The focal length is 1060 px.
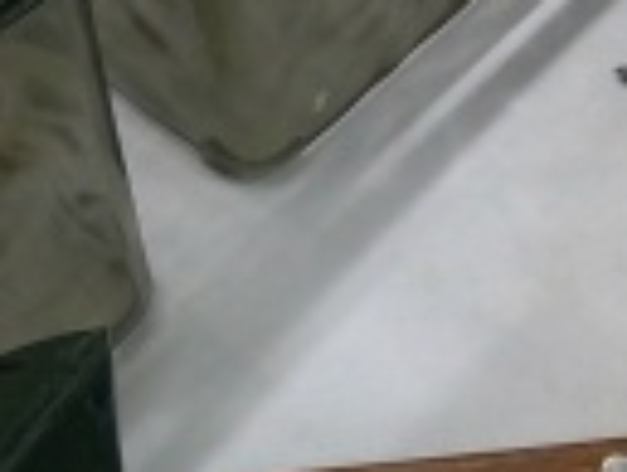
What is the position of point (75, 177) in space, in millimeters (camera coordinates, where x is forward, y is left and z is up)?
(144, 31, 7)

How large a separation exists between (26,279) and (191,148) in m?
0.07

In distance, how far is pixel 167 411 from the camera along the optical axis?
17.4 cm

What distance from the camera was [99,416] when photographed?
9.1cm

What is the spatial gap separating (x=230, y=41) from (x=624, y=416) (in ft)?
0.29

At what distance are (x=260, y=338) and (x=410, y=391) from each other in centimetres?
2.7

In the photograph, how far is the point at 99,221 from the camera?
0.15 meters

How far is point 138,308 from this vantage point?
0.18m

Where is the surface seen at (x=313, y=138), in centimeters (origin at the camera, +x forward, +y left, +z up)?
(20.2, 0.0, 1.8)

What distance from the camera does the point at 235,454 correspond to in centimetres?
16.9

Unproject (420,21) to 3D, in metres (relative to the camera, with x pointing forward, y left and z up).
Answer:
(0.211, -0.022, 0.042)

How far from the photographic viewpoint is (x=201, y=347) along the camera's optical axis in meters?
0.18

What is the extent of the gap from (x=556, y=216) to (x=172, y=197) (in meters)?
0.07

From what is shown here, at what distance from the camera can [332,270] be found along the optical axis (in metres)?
0.19

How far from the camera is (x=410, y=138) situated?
0.21 m

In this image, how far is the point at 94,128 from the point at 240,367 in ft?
0.17

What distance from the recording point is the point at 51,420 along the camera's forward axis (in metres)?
0.08
